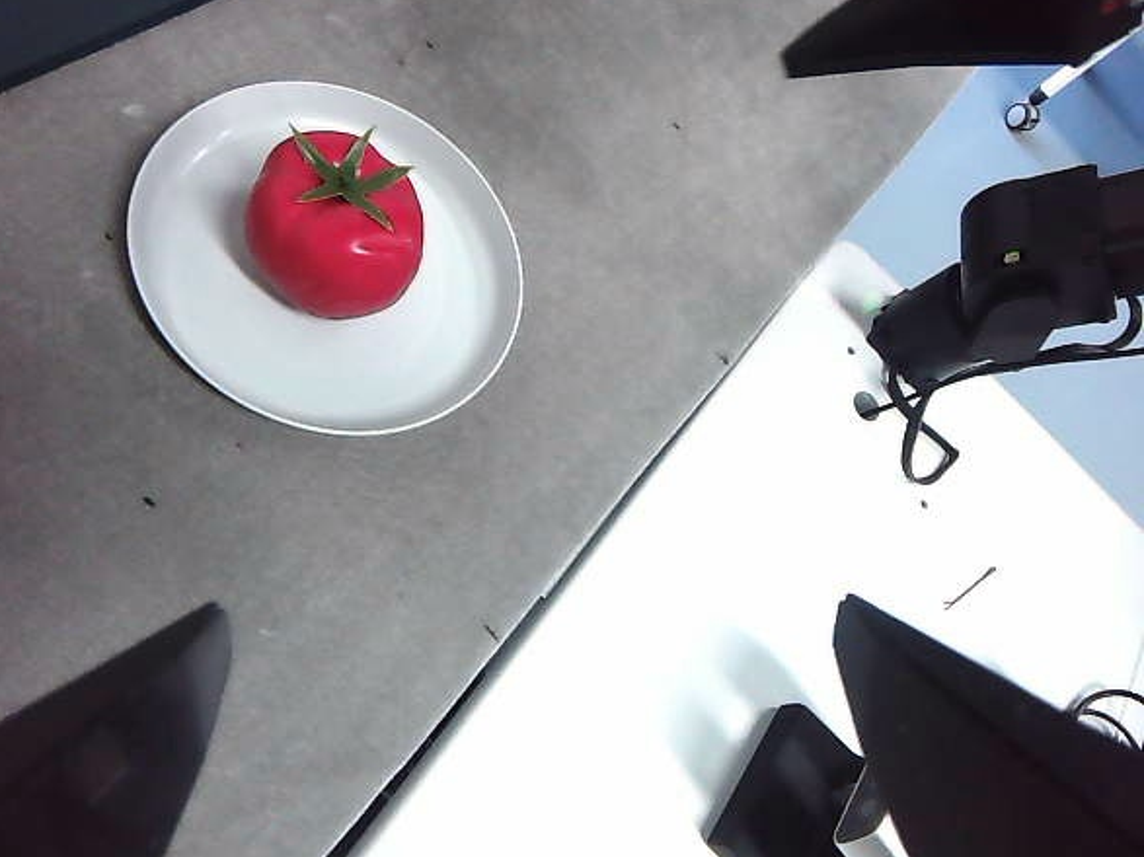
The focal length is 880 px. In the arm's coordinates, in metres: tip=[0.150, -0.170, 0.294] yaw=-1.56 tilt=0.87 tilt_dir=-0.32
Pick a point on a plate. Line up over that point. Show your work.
Plate: pixel (388, 371)
Where the gripper would land: (293, 763)
Error right in the image ~ 0.024 m
Error up in the image ~ 0.176 m
Image right, in the arm's axes = (cos(yaw), sin(yaw)) = (cos(-1.56), sin(-1.56)) = (0.011, -1.000)
Image up, in the arm's axes = (-sin(yaw), cos(yaw)) = (1.000, 0.011)
Move = error right * image right + error up * image up = 0.024 * (0.011, -1.000) + 0.176 * (1.000, 0.011) = (0.176, -0.022) m
Target = tip + move = (0.150, -0.170) + (0.176, -0.022) = (0.326, -0.192) m
Length of the move = sqrt(0.176**2 + (-0.022)**2) = 0.177 m
Lined up before moving (within 0.02 m)? 0.177 >= 0.02, so no
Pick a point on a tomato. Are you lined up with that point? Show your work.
Tomato: pixel (336, 224)
Where the gripper would land: (293, 763)
Error right in the image ~ -0.015 m (as if seen from straight overhead; perspective puts the point's pixel right of the landing spot)
Error up in the image ~ 0.208 m
Image right, in the arm's axes = (cos(yaw), sin(yaw)) = (cos(-1.56), sin(-1.56)) = (0.011, -1.000)
Image up, in the arm's axes = (-sin(yaw), cos(yaw)) = (1.000, 0.011)
Move = error right * image right + error up * image up = -0.015 * (0.011, -1.000) + 0.208 * (1.000, 0.011) = (0.208, 0.017) m
Target = tip + move = (0.150, -0.170) + (0.208, 0.017) = (0.358, -0.153) m
Length of the move = sqrt(0.208**2 + 0.017**2) = 0.209 m
Lined up (within 0.02 m)? 0.209 >= 0.02, so no
